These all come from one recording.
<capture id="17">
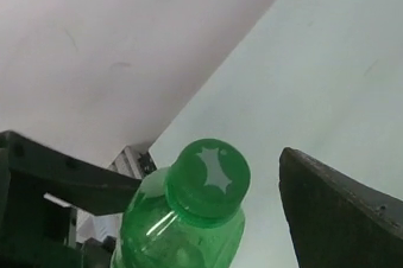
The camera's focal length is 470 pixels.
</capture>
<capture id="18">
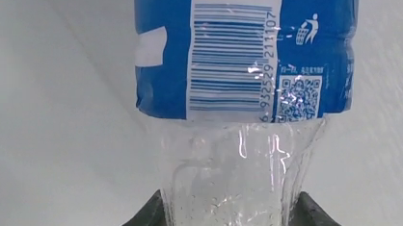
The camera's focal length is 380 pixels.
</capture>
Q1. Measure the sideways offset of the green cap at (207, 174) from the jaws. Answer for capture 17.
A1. Estimate: 2.5 centimeters right.

